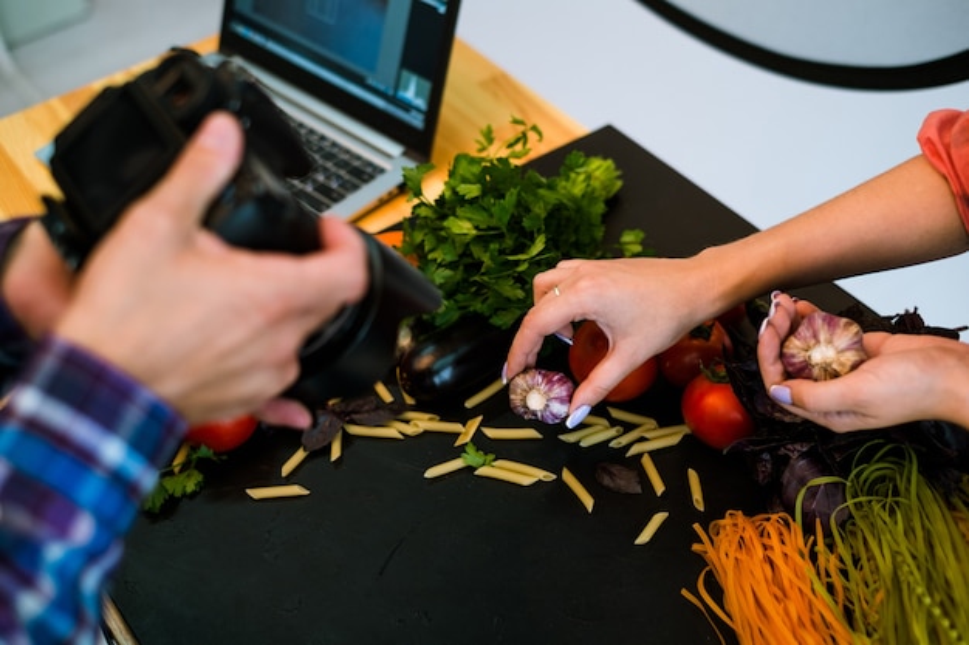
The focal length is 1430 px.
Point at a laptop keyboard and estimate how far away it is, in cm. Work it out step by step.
Location: (328, 170)
Opposite edges: (290, 119), (349, 194)
Size in pixels = √((349 − 290)² + (194 − 119)²) = 95 px
True size ≈ 9.1 cm
Depth = focal length × true size ÷ size in pixels = 1430 × 9.1 ÷ 95 = 137.0 cm
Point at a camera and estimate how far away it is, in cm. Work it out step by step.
Location: (237, 214)
Opposite edges: (92, 102), (395, 334)
Size in pixels = √((395 − 92)² + (334 − 102)²) = 382 px
True size ≈ 22.7 cm
Depth = focal length × true size ÷ size in pixels = 1430 × 22.7 ÷ 382 = 85.0 cm
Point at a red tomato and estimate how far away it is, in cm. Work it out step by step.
Location: (595, 353)
Opposite edges: (573, 339), (647, 389)
Size in pixels = √((647 − 573)² + (389 − 339)²) = 89 px
True size ≈ 7.2 cm
Depth = focal length × true size ÷ size in pixels = 1430 × 7.2 ÷ 89 = 115.7 cm
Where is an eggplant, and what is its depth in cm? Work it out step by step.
Location: (454, 361)
Opposite edges: (400, 382), (514, 333)
Size in pixels = √((514 − 400)² + (382 − 333)²) = 124 px
True size ≈ 10.1 cm
Depth = focal length × true size ÷ size in pixels = 1430 × 10.1 ÷ 124 = 116.5 cm
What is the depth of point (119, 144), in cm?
84.3
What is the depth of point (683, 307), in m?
1.11
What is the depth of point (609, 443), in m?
1.16
